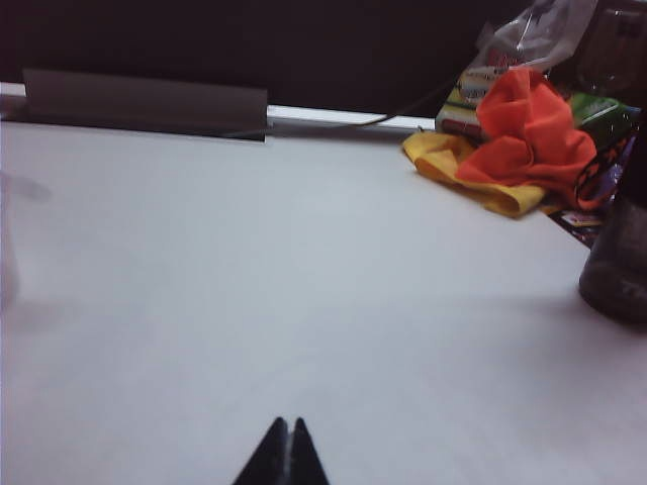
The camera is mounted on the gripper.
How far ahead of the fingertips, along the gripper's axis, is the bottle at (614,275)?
About 25.6 centimetres along the axis.
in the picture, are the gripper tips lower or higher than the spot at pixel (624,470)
In the picture, the gripper tips appear higher than the spot at pixel (624,470).
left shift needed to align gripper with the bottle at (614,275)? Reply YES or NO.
NO
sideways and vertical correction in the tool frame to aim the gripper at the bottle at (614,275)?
The gripper should go 24.1 centimetres right and 14.4 centimetres down.
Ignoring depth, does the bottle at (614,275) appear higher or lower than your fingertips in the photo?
The bottle at (614,275) is higher in the photo.
